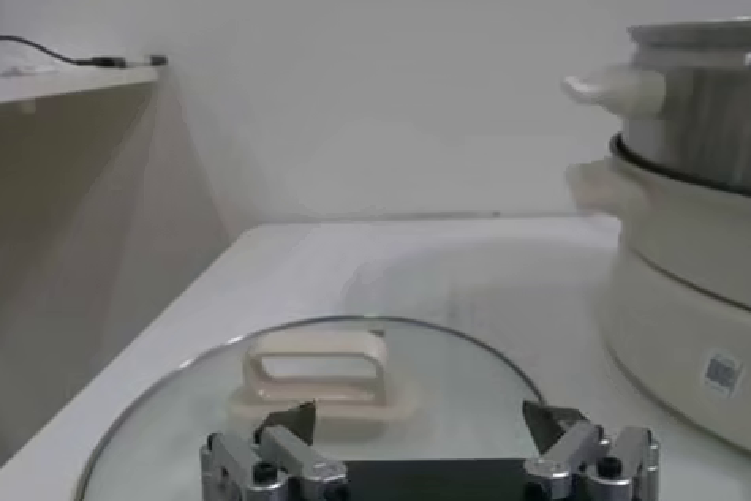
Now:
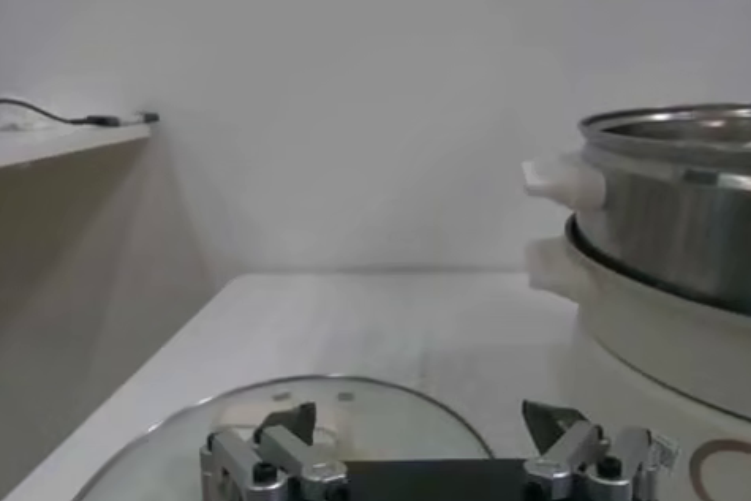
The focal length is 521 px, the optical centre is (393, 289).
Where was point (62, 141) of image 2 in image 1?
[67, 81]
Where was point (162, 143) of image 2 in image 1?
[170, 87]
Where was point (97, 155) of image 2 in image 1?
[103, 102]
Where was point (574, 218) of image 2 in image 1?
[620, 138]
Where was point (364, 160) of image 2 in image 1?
[381, 101]
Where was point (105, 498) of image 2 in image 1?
[134, 434]
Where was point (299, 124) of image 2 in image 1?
[312, 63]
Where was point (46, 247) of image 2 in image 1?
[55, 201]
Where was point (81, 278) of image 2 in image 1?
[92, 233]
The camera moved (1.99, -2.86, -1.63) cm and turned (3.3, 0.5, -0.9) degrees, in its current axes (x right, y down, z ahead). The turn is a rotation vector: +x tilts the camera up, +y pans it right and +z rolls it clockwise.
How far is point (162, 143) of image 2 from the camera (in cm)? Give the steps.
Same point in image 1: (170, 87)
Lens distortion: small
Without the rotation = (170, 87) rotated by (-3.3, -0.5, 0.9) degrees = (172, 117)
Parallax in y = 117 - 143 = -26 px
Pixels from centre = 117 - 289 = -172 px
Depth = (focal length * move down - pixels from centre * move ahead) / parallax = (521 * (-2.86) - (-172) * (-1.63)) / (-26) = (-1490.06 - 280.36) / (-26) = -1770.42 / (-26) = 68.1 cm
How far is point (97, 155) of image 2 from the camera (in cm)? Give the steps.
Same point in image 1: (103, 102)
Lens distortion: small
Without the rotation = (103, 102) rotated by (-3.3, -0.5, 0.9) degrees = (105, 130)
Parallax in y = 130 - 155 = -25 px
Pixels from centre = 130 - 289 = -159 px
Depth = (focal length * move down - pixels from centre * move ahead) / parallax = (521 * (-2.86) - (-159) * (-1.63)) / (-25) = (-1490.06 - 259.17) / (-25) = -1749.23 / (-25) = 70.0 cm
